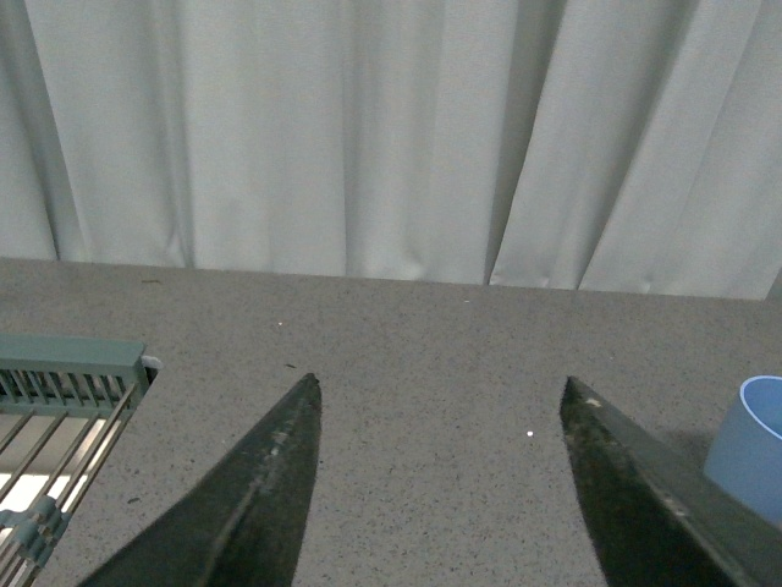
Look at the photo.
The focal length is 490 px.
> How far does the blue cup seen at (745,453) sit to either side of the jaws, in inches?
Best guess: 9.9 inches right.
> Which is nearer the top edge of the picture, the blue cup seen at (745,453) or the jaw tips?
The jaw tips are closer to the top edge than the blue cup seen at (745,453).
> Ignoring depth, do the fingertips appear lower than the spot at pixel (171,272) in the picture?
Yes.
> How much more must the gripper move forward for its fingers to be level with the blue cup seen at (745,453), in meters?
0.172 meters along the approach axis.
